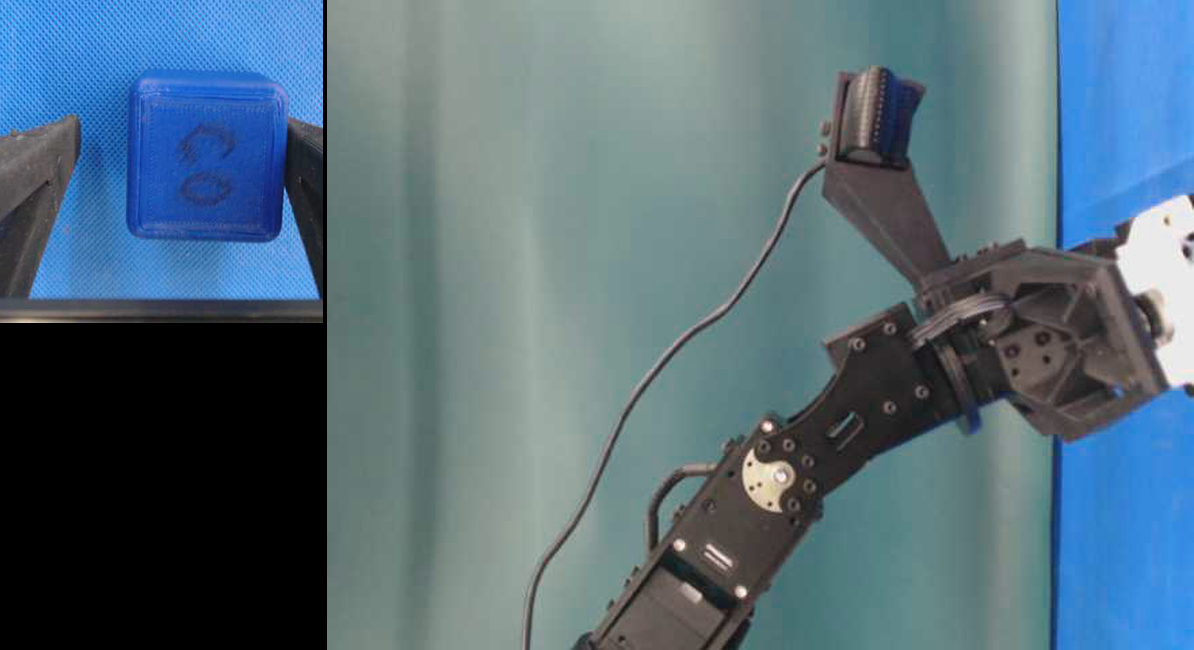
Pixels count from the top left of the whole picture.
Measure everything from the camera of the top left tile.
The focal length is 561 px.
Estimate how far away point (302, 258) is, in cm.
18.8
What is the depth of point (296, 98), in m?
0.180
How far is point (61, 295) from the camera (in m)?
0.191
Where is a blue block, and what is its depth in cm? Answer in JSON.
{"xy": [206, 156], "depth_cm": 14.3}
